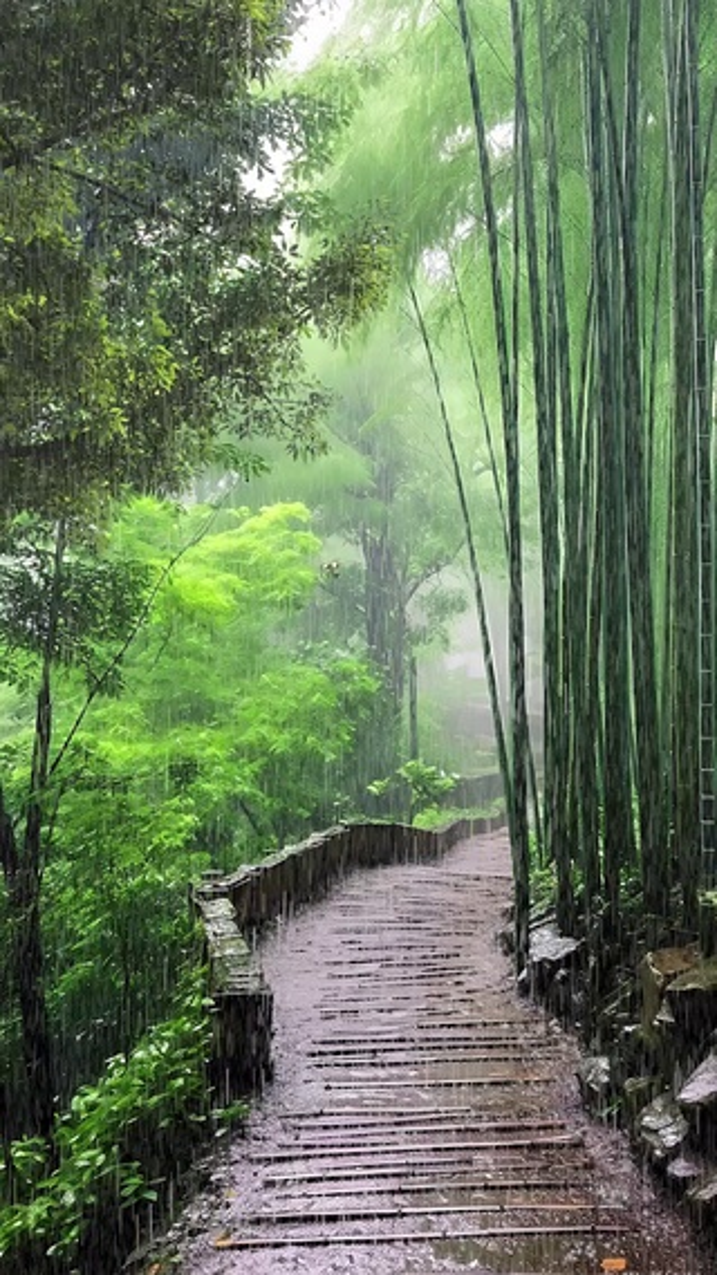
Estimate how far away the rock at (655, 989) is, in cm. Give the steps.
Edge pixels: (694, 947), (641, 1023)
Actual span ≈ 27.0 cm
Span in pixels = sqrt((694 - 641)^2 + (1023 - 947)^2) = 93 px
Focal length ≈ 1130 px
Depth = focal length * actual span / span in pixels = 1130 * 27.0 / 93 = 328.1 cm
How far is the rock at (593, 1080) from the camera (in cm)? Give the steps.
Edge pixels: (593, 1055), (593, 1110)
Actual span ≈ 17.2 cm
Span in pixels = 1110 - 1055 = 55 px
Depth = focal length * actual span / span in pixels = 1130 * 17.2 / 55 = 353.4 cm
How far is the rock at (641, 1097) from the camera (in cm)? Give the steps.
Edge pixels: (634, 1076), (634, 1119)
Actual span ≈ 12.1 cm
Span in pixels = 1119 - 1076 = 43 px
Depth = focal length * actual span / span in pixels = 1130 * 12.1 / 43 = 318.0 cm
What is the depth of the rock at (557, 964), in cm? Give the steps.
Edge pixels: (552, 922), (547, 999)
Actual span ≈ 32.5 cm
Span in pixels = sqrt((552 - 547)^2 + (999 - 922)^2) = 77 px
Depth = focal length * actual span / span in pixels = 1130 * 32.5 / 77 = 476.9 cm
